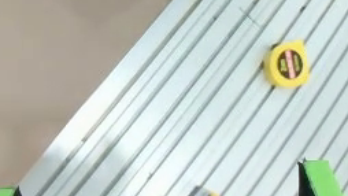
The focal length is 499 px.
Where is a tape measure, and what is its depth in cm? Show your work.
Pixel: (287, 65)
Opposite edges: (280, 42), (290, 88)
Size in the image = √((290 - 280)² + (88 - 42)²) = 47 px
True size ≈ 6.1 cm
Distance = focal length × true size / size in the image = 499 × 6.1 / 47 = 64.8 cm
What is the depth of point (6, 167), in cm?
42.2
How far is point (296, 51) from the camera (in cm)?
63.8
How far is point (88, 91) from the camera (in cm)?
45.0
